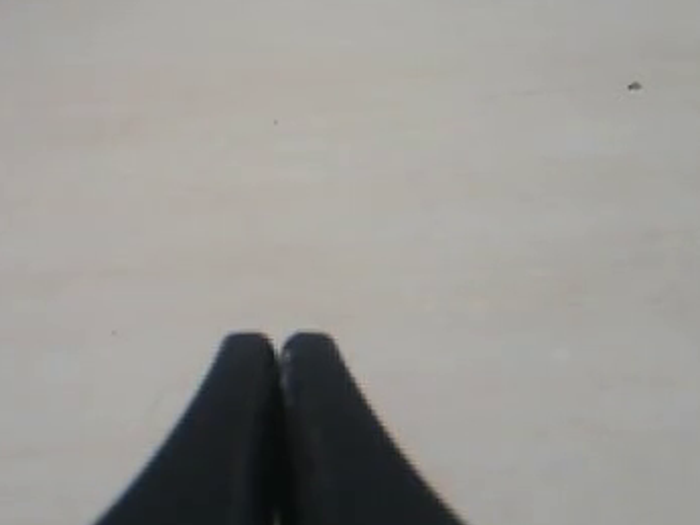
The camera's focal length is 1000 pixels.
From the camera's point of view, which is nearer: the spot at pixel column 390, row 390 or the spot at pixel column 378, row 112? spot at pixel column 390, row 390
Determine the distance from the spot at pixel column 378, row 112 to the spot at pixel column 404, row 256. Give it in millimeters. 103
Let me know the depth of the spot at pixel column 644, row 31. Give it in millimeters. 540
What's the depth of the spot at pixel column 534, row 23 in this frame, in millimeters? 548
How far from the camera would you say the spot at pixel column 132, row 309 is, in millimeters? 384
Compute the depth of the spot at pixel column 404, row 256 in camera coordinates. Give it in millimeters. 407
